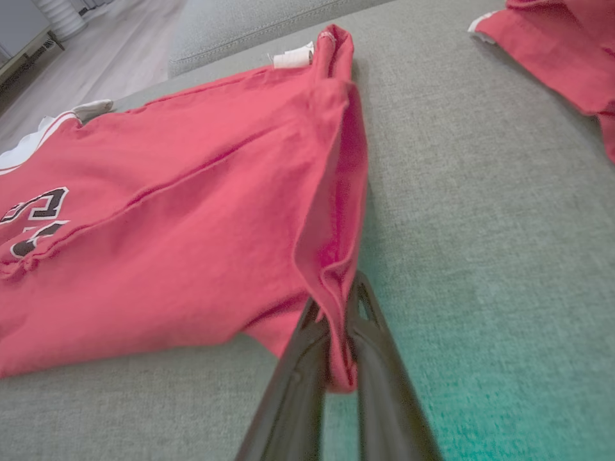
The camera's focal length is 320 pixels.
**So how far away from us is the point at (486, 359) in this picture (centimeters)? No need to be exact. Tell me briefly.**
Approximately 10 cm.

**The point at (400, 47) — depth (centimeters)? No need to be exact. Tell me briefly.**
Around 22 cm.

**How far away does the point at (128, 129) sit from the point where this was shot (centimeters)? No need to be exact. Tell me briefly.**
The point at (128, 129) sits about 25 cm away.

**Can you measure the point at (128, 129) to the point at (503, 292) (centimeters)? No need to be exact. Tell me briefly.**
Somewhere around 27 cm.

